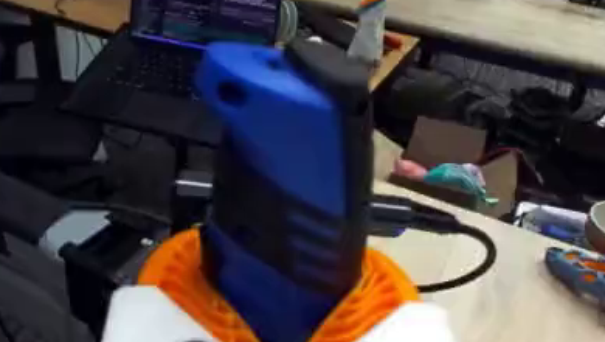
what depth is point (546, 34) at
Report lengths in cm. Depth: 196.7 cm.
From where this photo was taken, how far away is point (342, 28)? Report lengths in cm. 168.5 cm, roughly.
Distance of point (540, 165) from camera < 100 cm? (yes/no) no
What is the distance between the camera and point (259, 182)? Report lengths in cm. The depth is 15.6 cm.
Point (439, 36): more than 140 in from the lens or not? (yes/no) no
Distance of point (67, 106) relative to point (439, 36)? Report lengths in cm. 129.4 cm
